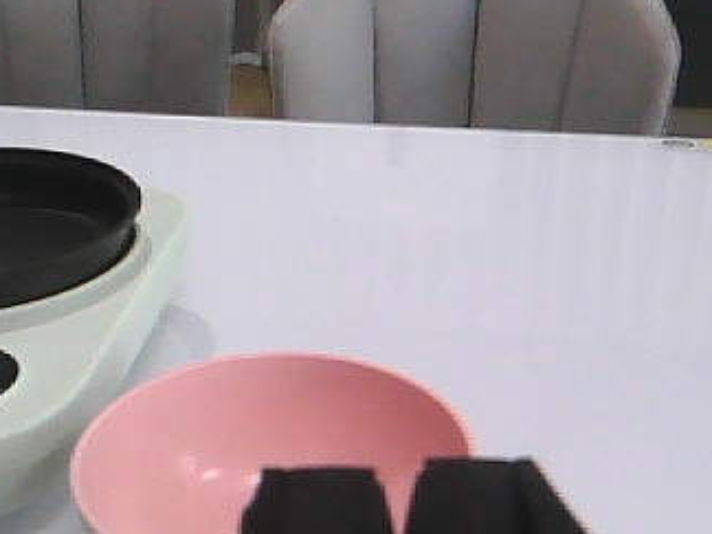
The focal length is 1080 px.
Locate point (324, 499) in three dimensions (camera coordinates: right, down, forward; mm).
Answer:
(-3, 23, 108)

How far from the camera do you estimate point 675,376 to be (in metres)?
0.535

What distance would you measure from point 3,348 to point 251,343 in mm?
156

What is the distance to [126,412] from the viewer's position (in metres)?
0.381

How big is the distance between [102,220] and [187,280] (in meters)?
0.090

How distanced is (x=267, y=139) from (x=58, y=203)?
32.2cm

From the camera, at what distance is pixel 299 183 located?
778 millimetres

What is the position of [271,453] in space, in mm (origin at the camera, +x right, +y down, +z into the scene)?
(-32, 70, 410)

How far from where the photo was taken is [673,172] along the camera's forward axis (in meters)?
0.818

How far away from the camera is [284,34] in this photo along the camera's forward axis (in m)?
1.272

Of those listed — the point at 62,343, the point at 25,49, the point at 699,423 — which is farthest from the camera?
the point at 25,49

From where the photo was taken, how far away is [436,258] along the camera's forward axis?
0.662m

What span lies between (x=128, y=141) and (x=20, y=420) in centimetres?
50.4

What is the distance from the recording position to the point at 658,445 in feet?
1.572

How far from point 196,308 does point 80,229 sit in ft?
0.271

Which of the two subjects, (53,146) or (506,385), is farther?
(53,146)

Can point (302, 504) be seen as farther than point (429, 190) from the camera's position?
No

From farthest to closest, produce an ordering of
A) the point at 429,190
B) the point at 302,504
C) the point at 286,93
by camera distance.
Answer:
the point at 286,93
the point at 429,190
the point at 302,504

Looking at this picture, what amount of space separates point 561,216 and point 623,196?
0.066 meters

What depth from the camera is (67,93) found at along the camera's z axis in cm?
181.5

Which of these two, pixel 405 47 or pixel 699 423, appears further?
pixel 405 47

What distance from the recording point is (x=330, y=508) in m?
0.106

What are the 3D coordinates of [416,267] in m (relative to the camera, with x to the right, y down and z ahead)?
(0.036, 0.000, 0.647)
